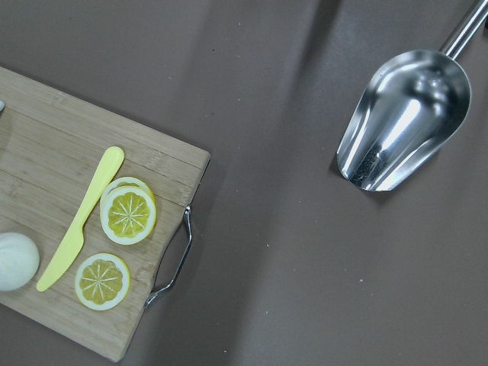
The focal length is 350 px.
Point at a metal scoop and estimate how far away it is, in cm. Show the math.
Position in the image: (404, 122)
Edge pixels: (387, 61), (457, 129)
Apparent span = sqrt((457 - 387)**2 + (129 - 61)**2) = 98 px
True span ~ 9.5 cm
Distance from the camera = focal length * true span / apparent span = 350 * 9.5 / 98 = 33.9 cm
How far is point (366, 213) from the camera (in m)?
0.375
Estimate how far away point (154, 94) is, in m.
0.411
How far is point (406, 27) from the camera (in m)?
0.397
